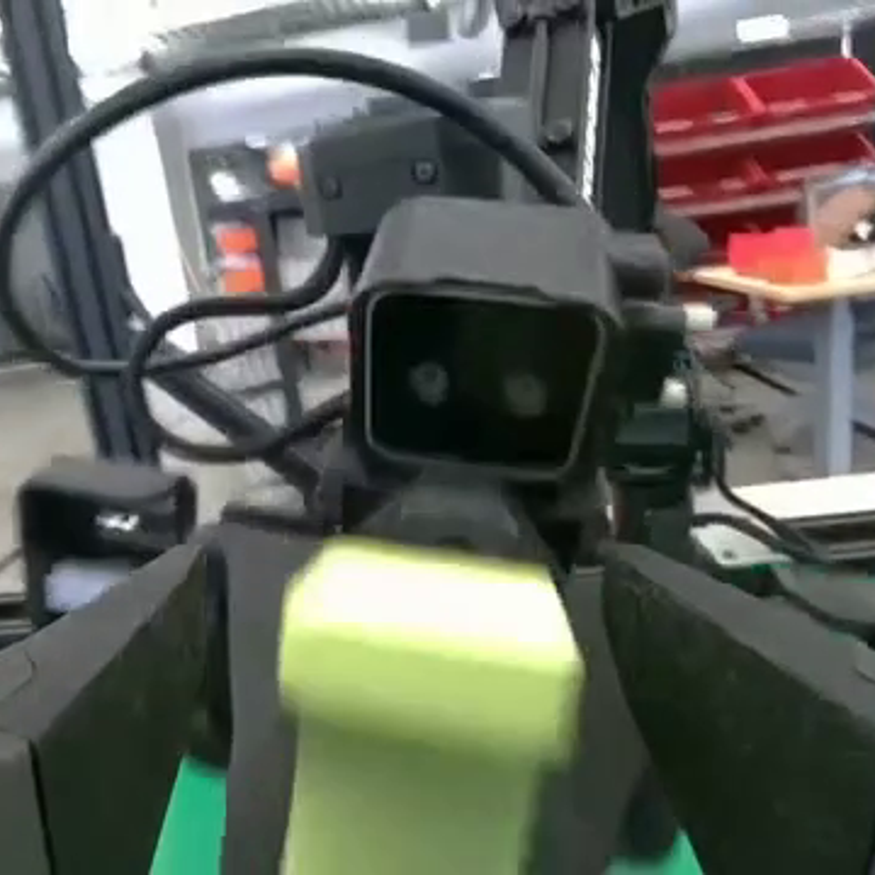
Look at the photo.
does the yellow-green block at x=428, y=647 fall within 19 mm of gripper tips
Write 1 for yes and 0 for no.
0
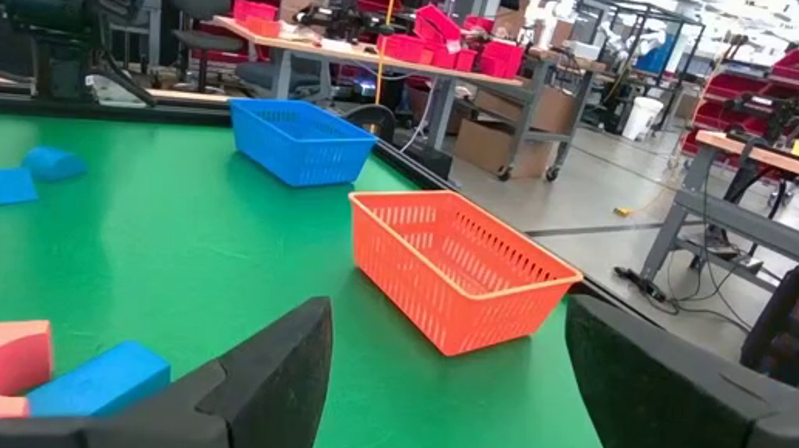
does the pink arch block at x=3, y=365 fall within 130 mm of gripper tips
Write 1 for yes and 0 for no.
0
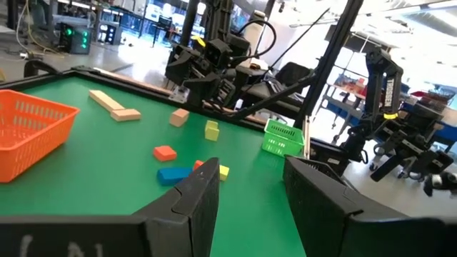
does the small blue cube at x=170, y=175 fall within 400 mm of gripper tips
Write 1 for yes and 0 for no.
1
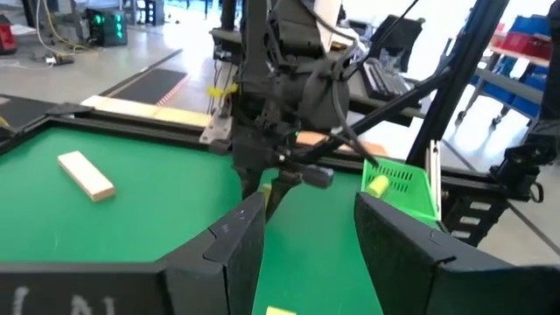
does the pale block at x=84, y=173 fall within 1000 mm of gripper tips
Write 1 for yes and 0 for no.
1
